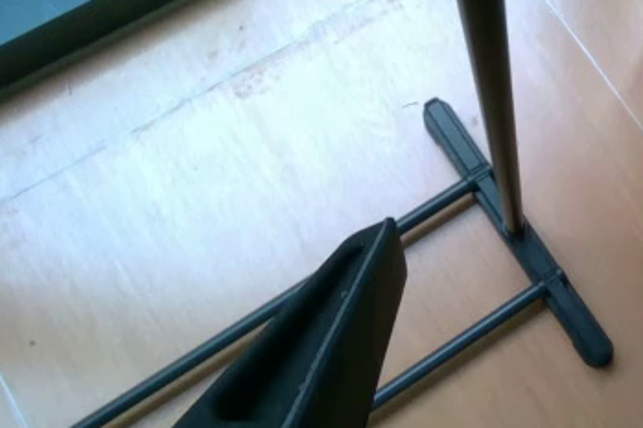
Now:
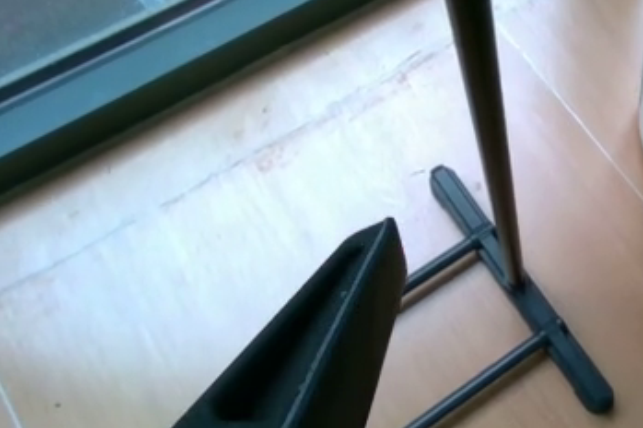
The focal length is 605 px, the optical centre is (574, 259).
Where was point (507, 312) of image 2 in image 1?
[505, 260]
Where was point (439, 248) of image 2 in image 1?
[433, 188]
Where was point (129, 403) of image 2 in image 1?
[107, 342]
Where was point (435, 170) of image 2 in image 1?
[429, 103]
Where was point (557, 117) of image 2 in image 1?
[563, 46]
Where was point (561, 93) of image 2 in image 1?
[566, 17]
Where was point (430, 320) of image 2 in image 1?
[423, 265]
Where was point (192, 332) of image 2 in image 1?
[170, 271]
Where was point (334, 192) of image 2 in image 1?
[319, 123]
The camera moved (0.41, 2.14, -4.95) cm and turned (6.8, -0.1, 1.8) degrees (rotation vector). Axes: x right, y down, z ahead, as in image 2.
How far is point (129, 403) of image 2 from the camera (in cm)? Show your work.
Same point in image 1: (107, 342)
Lens distortion: small
Without the rotation = (107, 342) rotated by (-6.8, 0.1, -1.8) degrees = (101, 432)
Shift in y = 432 − 403 = 29 px
Pixels from centre = 432 − 259 = 173 px
Depth = (focal length × move down − pixels from centre × move ahead) / shift = (605 × 2.14 − 173 × (-4.95)) / 29 = (1294.7 − (-856.35)) / 29 = 2151.05 / 29 = 74.2 cm
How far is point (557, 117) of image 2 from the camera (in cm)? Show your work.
Same point in image 1: (563, 46)
Lens distortion: small
Without the rotation = (563, 46) rotated by (-6.8, 0.1, -1.8) degrees = (559, 124)
Shift in y = 124 − 117 = 7 px, too small to triangulate
Depth ≈ 88.9 cm
